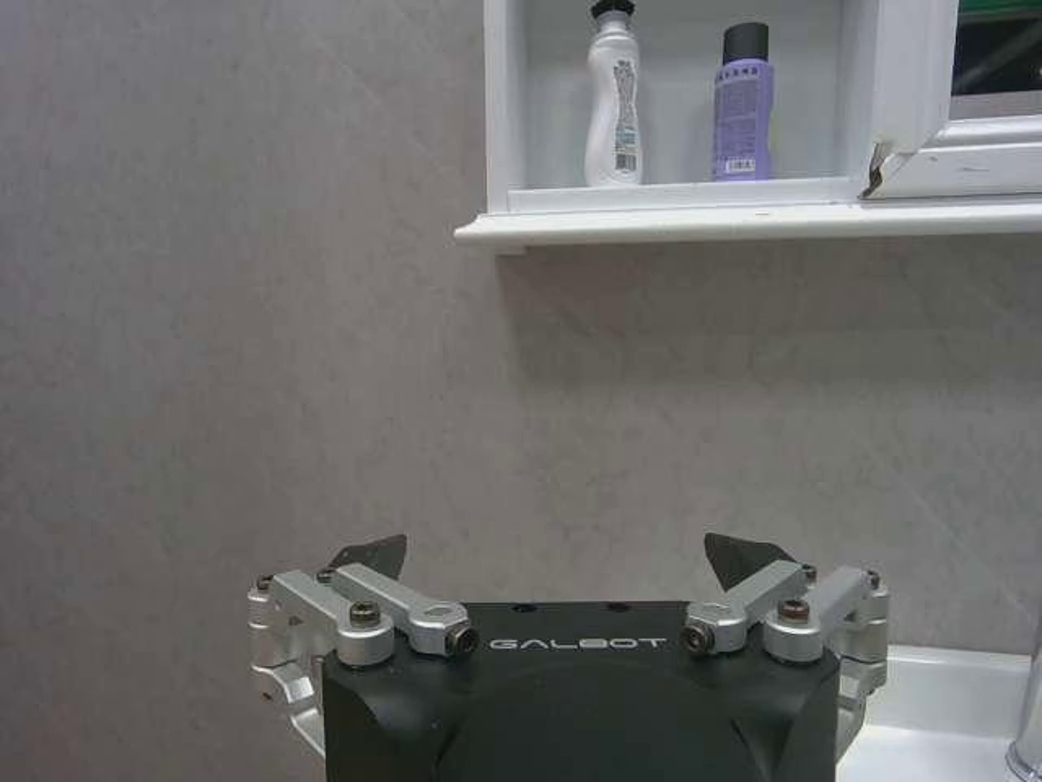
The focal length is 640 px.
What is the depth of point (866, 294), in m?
0.54
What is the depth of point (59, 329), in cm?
69.3
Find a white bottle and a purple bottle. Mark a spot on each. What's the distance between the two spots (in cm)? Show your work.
White bottle: at (612, 150), depth ~ 49.3 cm
Purple bottle: at (743, 80), depth ~ 46.8 cm
Gap across the image ~ 10.3 cm
Depth gap = 49.3 - 46.8 = 2.5 cm
Total distance = sqrt(gap across the image**2 + depth gap**2) = sqrt(10.3**2 + 2.5**2) = 10.6 cm
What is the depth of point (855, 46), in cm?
47.5
